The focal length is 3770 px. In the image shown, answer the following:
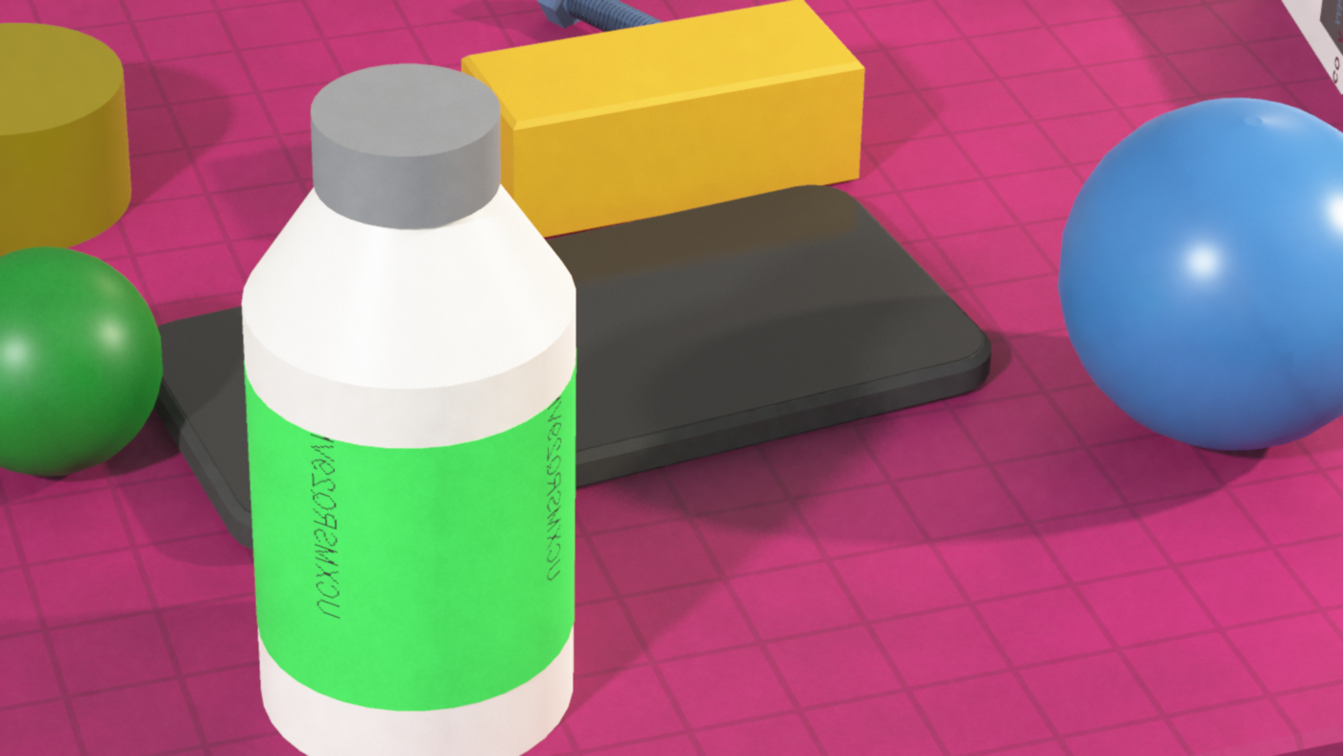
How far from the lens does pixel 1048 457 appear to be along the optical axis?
2.366 ft

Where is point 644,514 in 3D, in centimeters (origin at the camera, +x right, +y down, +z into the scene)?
(-0.5, 2.6, 70.3)

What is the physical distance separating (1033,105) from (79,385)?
9.85 inches

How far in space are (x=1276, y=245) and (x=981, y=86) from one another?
0.172 m

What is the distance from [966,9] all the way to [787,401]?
0.603 ft

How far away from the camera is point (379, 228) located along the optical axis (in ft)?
1.944

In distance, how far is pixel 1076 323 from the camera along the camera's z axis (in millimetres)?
706

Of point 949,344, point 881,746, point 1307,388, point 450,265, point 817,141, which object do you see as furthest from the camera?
point 817,141

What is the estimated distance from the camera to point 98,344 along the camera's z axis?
2.249 ft

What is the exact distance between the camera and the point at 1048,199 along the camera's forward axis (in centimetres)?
80.3

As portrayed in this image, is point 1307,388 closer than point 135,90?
Yes

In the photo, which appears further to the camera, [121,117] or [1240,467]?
[121,117]

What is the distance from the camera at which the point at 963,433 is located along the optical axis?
0.728m

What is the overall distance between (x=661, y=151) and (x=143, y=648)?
0.578 ft

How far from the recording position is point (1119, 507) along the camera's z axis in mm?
708

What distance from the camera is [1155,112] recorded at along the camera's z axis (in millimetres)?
835

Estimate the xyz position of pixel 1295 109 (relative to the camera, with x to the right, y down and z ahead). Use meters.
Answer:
(0.117, -0.050, 0.707)
